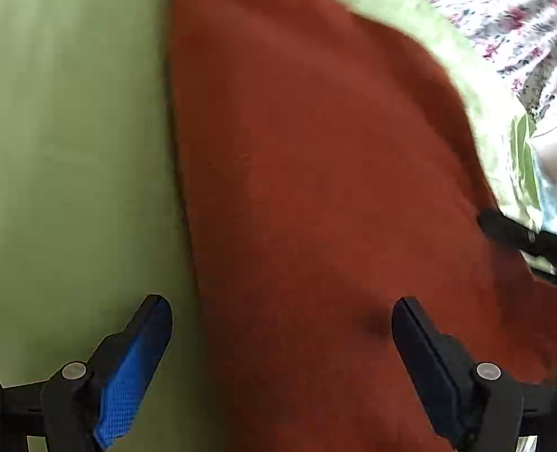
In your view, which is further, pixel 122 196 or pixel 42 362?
pixel 122 196

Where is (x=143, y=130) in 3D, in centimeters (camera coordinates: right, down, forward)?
(-5.0, -3.4, 11.7)

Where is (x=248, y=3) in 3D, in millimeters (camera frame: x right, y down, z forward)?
(-16, -114, 151)

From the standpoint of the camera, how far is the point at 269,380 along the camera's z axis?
10.7 centimetres

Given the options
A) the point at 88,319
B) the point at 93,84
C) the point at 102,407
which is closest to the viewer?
the point at 102,407

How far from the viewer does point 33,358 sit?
0.070m

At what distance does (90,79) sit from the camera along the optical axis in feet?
0.353

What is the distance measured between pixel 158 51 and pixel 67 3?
51 mm

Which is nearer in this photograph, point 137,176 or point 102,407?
point 102,407

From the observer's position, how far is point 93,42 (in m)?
0.112

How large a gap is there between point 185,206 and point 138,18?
3.71 inches

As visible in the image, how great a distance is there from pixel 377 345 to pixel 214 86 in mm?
119

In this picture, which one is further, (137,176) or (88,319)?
(137,176)

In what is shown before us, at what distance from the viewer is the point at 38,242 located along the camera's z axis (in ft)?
0.267

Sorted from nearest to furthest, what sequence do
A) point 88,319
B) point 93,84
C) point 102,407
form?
point 102,407
point 88,319
point 93,84

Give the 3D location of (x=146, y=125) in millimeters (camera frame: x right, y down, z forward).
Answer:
(-49, -37, 119)

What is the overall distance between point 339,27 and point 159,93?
4.65 inches

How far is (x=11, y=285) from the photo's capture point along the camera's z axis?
0.237 feet

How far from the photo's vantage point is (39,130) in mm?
89

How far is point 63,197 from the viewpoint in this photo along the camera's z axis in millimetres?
90

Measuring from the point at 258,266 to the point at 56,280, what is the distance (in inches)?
2.54

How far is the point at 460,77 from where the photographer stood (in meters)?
0.299

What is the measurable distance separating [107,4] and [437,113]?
0.206 meters
